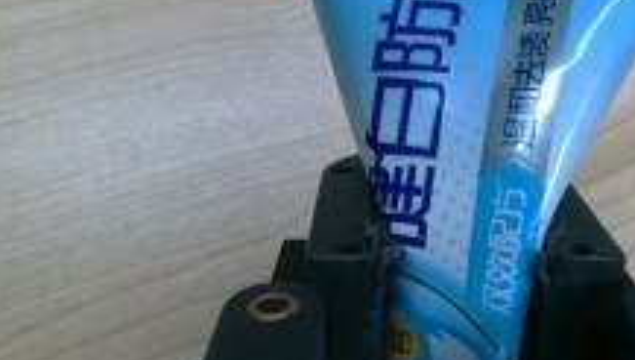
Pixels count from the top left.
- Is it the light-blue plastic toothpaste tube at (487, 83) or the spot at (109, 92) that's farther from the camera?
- the spot at (109, 92)
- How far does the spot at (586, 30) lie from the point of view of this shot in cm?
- 7 centimeters
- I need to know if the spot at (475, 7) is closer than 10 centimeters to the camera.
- yes
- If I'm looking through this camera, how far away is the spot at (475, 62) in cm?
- 8 centimeters
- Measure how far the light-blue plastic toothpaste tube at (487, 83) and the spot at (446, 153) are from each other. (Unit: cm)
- 1 centimeter
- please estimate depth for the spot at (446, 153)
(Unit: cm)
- 8 centimeters
